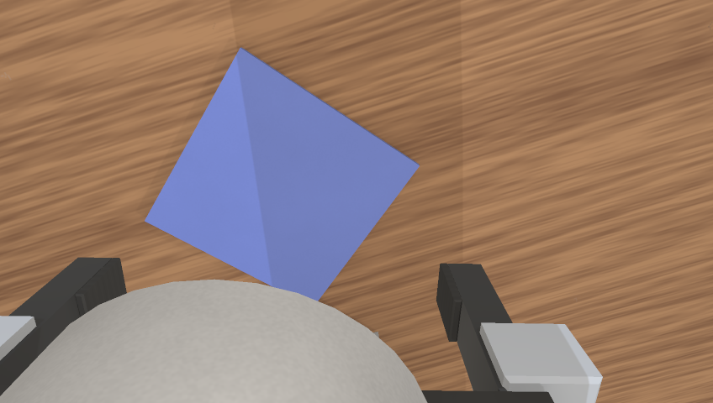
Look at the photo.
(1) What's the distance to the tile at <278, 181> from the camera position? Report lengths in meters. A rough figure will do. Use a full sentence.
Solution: The range from the camera to the tile at <278, 181> is 0.22 m.
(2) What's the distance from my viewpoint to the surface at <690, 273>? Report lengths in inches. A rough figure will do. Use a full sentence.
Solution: The depth of the surface at <690, 273> is 10 in.
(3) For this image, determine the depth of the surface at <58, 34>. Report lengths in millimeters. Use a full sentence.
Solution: The surface at <58, 34> appears at a camera distance of 189 mm.
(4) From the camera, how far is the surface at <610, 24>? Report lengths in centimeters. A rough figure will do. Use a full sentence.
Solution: The surface at <610, 24> appears at a camera distance of 20 cm.
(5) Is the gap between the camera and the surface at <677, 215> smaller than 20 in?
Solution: yes
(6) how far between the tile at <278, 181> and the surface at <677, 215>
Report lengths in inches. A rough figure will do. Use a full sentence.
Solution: The tile at <278, 181> and the surface at <677, 215> sit about 8 in from each other.
